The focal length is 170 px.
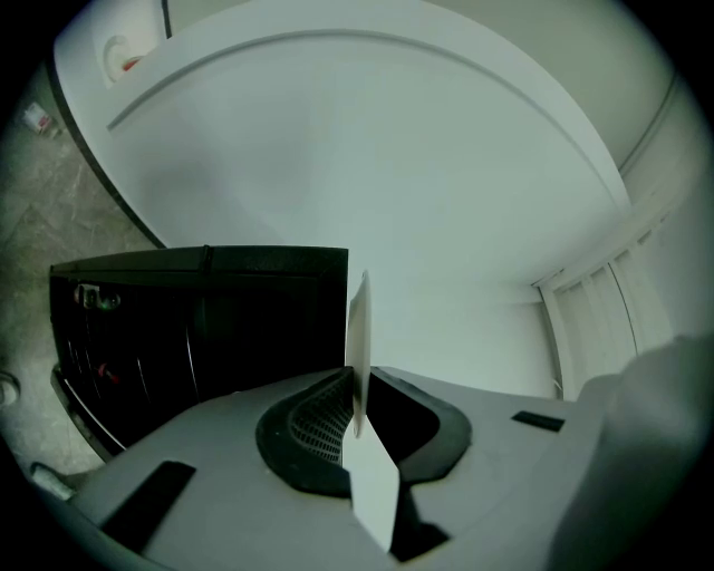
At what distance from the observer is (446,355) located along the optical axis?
0.85 m

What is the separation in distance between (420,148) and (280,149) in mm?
360

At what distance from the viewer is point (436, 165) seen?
15.34 inches

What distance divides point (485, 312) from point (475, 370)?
38.2 cm

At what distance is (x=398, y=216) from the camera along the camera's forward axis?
0.56 meters

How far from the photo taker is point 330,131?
12.47 inches

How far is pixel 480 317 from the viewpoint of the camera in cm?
94.3

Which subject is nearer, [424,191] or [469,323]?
[424,191]

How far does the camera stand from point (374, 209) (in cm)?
53.5

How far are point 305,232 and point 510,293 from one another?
1413 mm

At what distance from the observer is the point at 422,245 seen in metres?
0.70

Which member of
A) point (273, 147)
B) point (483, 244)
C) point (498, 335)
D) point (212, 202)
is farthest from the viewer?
point (498, 335)

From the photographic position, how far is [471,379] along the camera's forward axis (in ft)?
2.62

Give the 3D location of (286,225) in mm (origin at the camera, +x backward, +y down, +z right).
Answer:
(-573, -215, -268)

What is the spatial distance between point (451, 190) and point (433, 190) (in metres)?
0.06

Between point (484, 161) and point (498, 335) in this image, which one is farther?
point (498, 335)

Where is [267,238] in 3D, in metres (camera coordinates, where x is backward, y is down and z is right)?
(-0.615, -0.186, -0.368)
